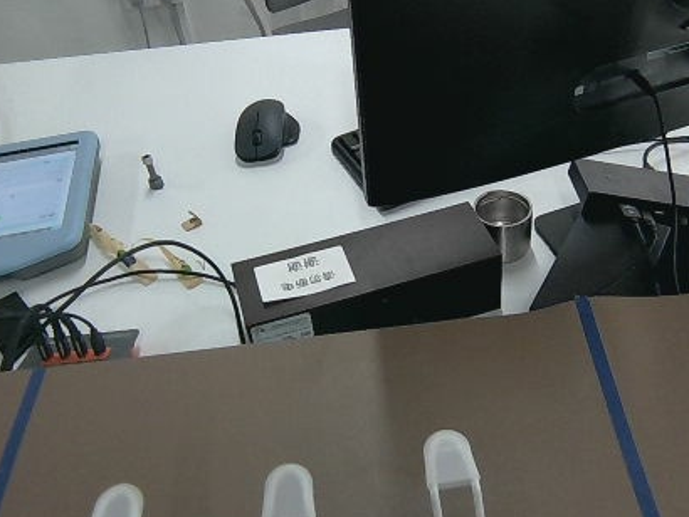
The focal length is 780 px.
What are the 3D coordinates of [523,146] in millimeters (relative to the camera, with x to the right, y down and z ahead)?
(145, -91, 618)

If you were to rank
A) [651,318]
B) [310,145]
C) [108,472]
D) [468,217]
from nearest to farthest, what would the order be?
1. [108,472]
2. [651,318]
3. [468,217]
4. [310,145]

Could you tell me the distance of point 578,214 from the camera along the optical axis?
2.394 ft

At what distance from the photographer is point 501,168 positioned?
62.8cm

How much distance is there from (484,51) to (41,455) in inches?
16.00

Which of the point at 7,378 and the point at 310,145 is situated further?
the point at 310,145

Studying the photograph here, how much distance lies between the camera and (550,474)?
18.59 inches

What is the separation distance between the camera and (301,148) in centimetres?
93.7

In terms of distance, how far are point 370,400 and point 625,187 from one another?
1.176 feet

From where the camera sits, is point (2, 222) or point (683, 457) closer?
point (683, 457)

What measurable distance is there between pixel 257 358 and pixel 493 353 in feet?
0.553

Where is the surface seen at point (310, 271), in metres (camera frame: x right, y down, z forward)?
(-0.030, 0.011, 0.680)

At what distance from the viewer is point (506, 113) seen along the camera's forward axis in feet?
1.927

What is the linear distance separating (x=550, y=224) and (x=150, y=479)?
1.514 feet

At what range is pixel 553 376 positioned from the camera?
52.3 cm

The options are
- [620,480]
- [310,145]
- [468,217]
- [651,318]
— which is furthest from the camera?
[310,145]

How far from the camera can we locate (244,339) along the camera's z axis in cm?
72.3

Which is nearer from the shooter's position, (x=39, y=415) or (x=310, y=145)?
(x=39, y=415)

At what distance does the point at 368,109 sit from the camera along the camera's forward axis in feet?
1.819

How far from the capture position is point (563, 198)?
0.814m

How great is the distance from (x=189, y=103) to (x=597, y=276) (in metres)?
0.603

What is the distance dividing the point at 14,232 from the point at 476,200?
475 mm

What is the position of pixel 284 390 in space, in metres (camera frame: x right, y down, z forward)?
(-0.041, 0.091, 0.544)
